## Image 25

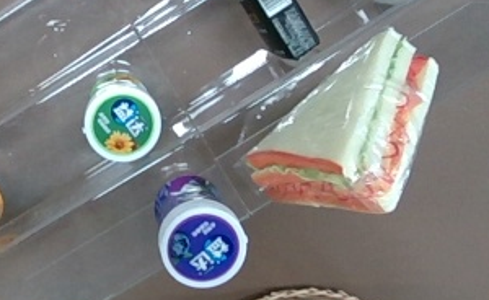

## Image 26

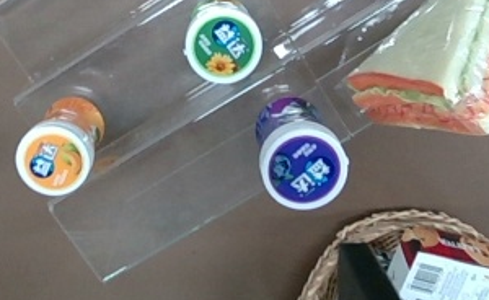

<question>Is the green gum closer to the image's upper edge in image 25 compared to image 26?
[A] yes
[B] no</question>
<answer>[B]</answer>
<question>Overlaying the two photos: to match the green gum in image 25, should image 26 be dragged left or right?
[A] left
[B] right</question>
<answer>[A]</answer>
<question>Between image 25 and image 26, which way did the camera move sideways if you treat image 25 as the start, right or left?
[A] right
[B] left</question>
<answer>[B]</answer>
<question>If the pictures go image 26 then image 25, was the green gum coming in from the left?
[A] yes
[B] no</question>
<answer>[B]</answer>
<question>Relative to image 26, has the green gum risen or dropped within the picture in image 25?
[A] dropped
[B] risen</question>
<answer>[A]</answer>
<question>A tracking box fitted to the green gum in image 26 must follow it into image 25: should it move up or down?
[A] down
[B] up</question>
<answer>[A]</answer>
